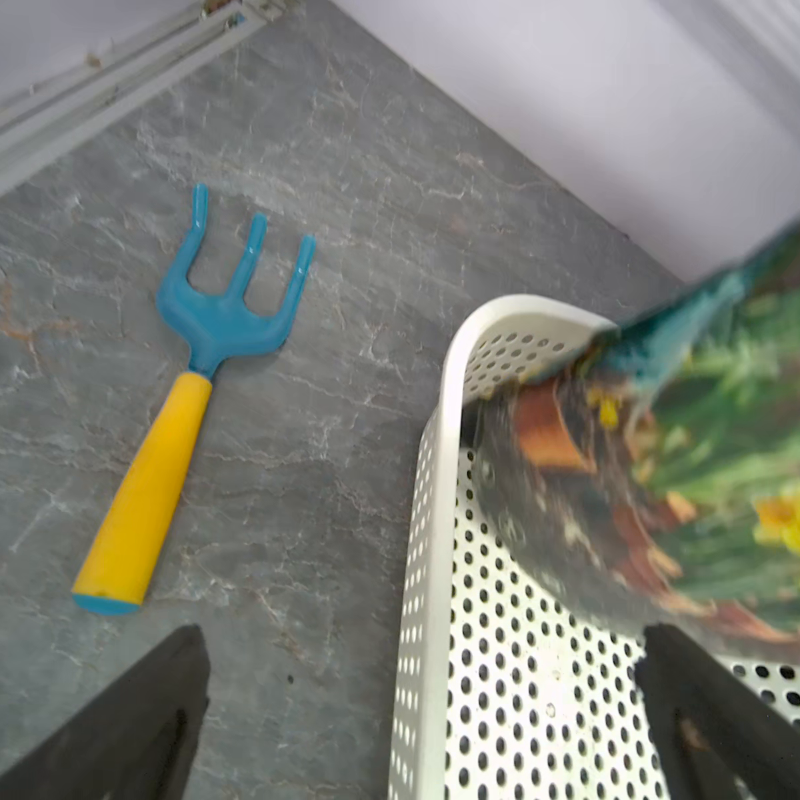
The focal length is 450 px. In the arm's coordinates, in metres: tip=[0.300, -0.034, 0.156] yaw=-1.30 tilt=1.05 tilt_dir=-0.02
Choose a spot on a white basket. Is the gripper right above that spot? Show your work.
White basket: at (517, 718)
Going straight down, the gripper lands at: (278, 659)
Offset right in the image ≈ 0.128 m
Offset up in the image ≈ -0.026 m
Image right, in the arm's axes = (cos(yaw), sin(yaw)) = (cos(-1.30), sin(-1.30)) = (0.267, -0.964)
Image up, in the arm's axes = (-sin(yaw), cos(yaw)) = (0.964, 0.267)
Move = offset right × image right + offset up × image up = 0.128 × (0.267, -0.964) + (-0.026) × (0.964, 0.267) = (0.009, -0.130) m
New position = tip + move = (0.300, -0.034) + (0.009, -0.130) = (0.309, -0.164) m
Distance to move = √(0.009² + (-0.130)²) = 0.130 m
Lined up (within 0.02 m)? 0.130 ≥ 0.02, so no
